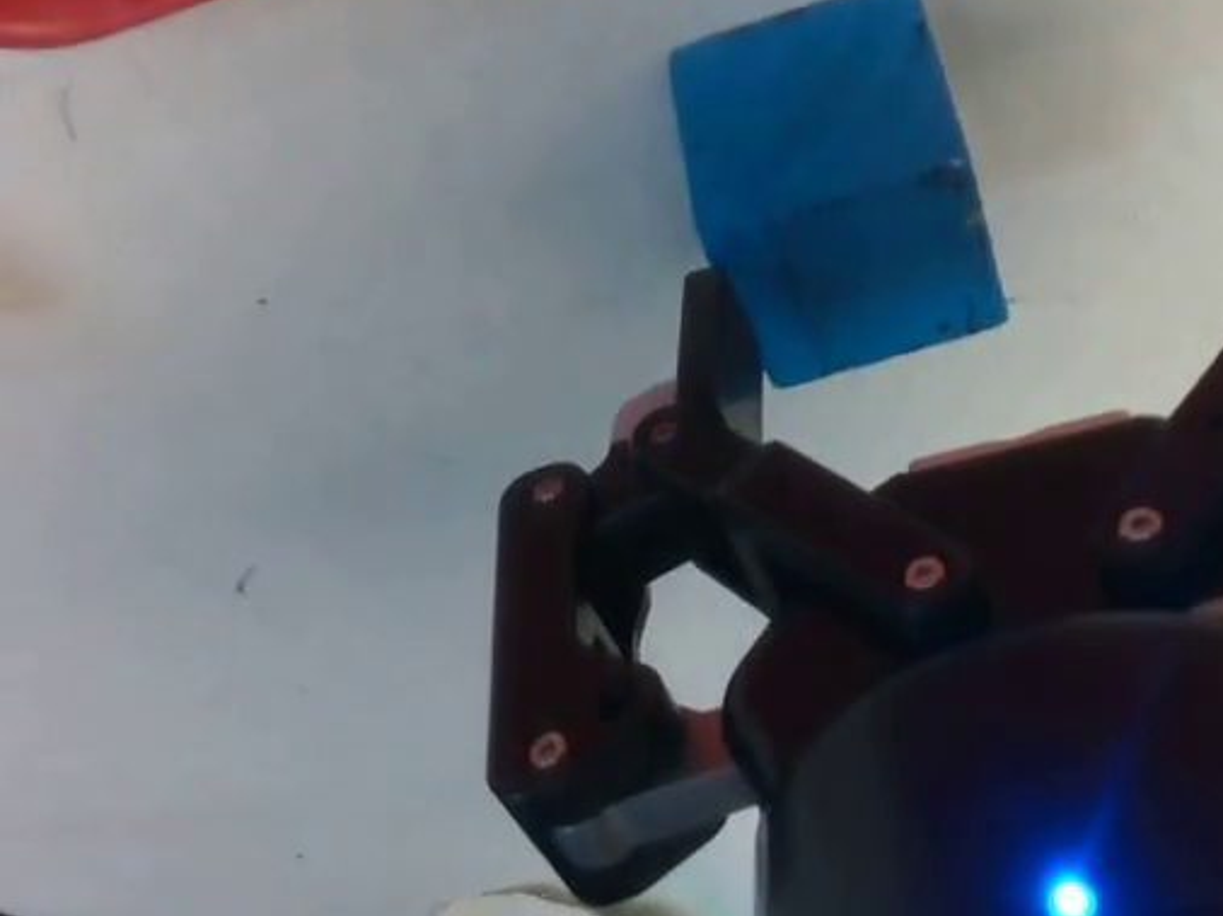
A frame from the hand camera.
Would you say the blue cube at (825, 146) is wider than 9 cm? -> No.
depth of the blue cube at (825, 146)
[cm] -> 25 cm.
